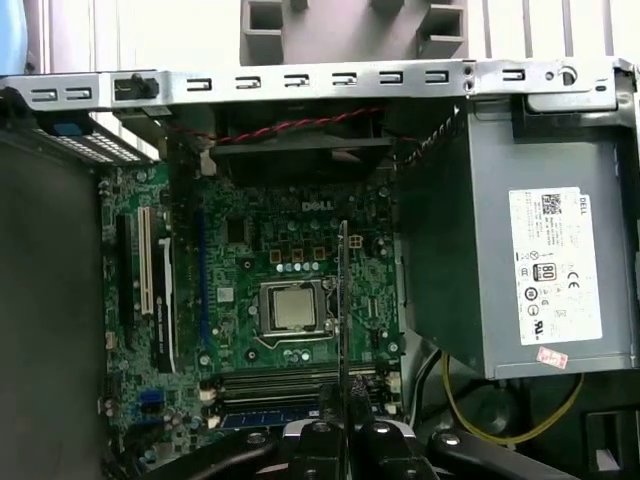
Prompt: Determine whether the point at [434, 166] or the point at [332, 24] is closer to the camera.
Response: The point at [434, 166]

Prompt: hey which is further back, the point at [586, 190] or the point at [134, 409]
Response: The point at [134, 409]

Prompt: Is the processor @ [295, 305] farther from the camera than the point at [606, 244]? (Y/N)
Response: Y

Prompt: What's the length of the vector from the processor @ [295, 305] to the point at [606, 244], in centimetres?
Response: 21.6cm

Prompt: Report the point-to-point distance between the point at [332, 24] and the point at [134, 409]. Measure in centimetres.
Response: 37.1cm

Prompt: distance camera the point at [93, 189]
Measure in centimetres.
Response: 32.5cm

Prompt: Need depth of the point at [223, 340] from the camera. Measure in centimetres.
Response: 33.0cm

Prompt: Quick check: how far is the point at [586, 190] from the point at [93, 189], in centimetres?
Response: 34.7cm

